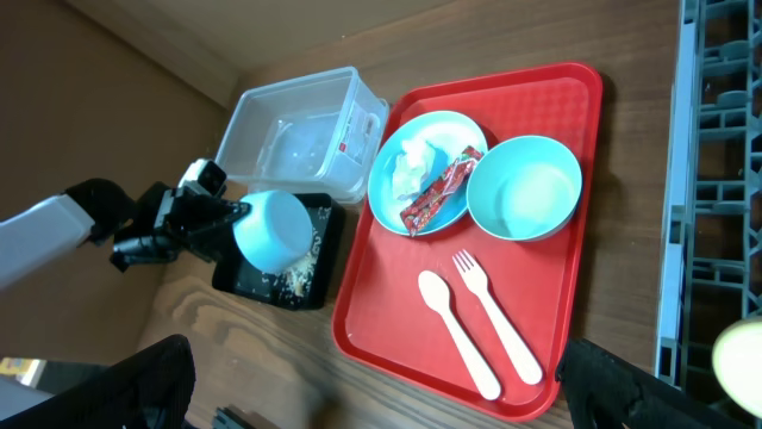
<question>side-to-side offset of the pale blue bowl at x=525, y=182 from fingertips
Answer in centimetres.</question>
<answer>right 17.2 cm</answer>
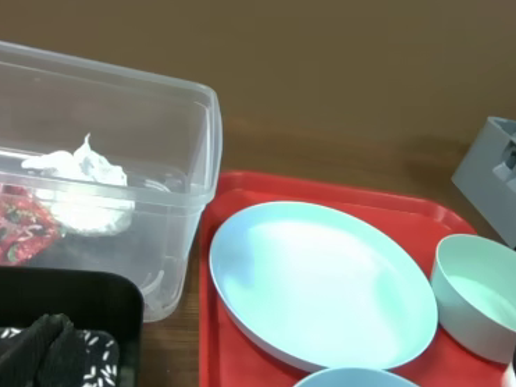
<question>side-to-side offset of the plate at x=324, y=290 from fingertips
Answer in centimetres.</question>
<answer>right 2.0 cm</answer>
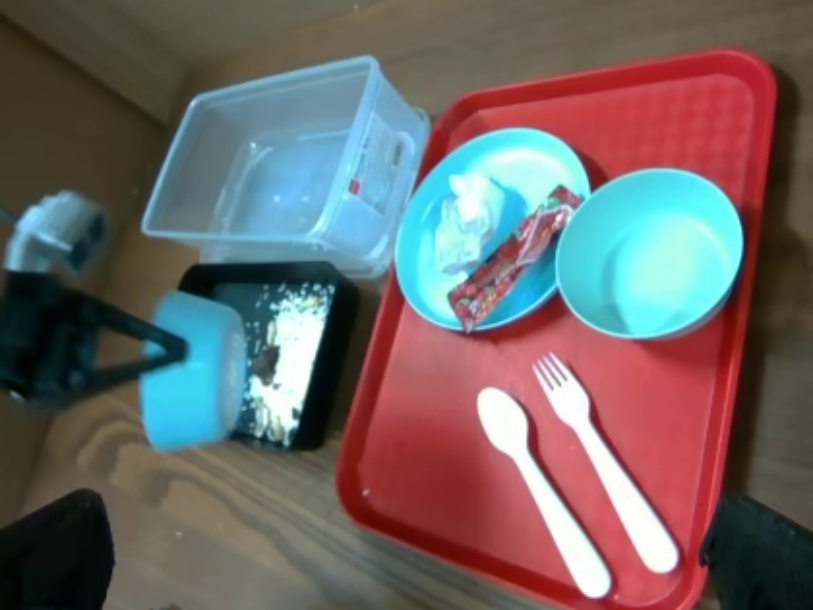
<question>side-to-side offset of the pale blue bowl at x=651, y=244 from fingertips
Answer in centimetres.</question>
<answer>right 17.2 cm</answer>
